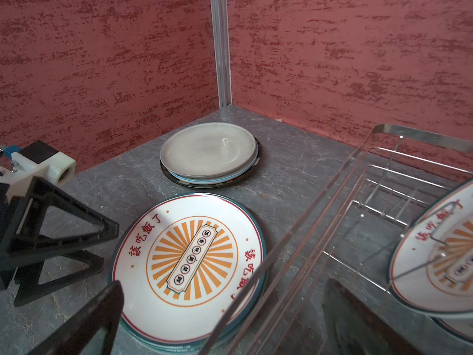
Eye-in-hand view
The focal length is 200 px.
Which is closer to the fingertips of the gripper in this image, the grey plate @ (207, 149) or the white sunburst plate @ (207, 268)?

the white sunburst plate

vertically in the picture, does the rack @ (343, 238) go down or up to reach the grey plate @ (207, 149)?

up

Horizontal direction for moving the white sunburst plate @ (207, 268) to the rack @ (343, 238)? (left/right)

right

Which way, closer to the camera or farther from it, must the rack @ (343, 238) be carried to arrive at the grey plate @ (207, 149)?

farther

